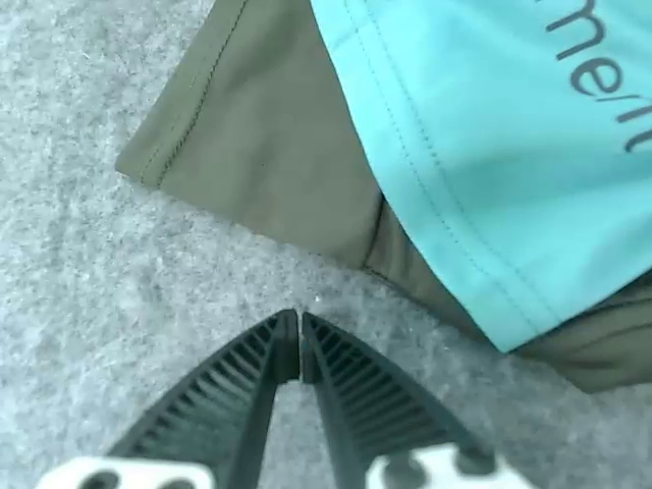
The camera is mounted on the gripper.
quick q: the point at 297,25 under 13 inches from the cam?
A) Yes
B) No
A) Yes
Check whether the distance from the camera to the point at 607,426 is below 4 inches.
A) Yes
B) No
B) No
Please determine how far apart the point at 635,343 and the point at 639,367 are.
0.3 inches
Estimate the camera's range to the point at 635,343.
A) 5.1 inches
B) 11.0 inches
C) 2.3 inches
A) 5.1 inches
How far does the camera sit from the point at 111,307?
A) 5.9 inches
B) 2.7 inches
C) 1.2 inches
A) 5.9 inches
If I drew a straight line from the point at 607,426 to the point at 297,25, how long would it be?
A) 3.4 inches
B) 6.2 inches
B) 6.2 inches
Find the depth of the point at 639,367.
A) 5.1 inches
B) 2.6 inches
C) 1.3 inches
D) 0.7 inches
A) 5.1 inches
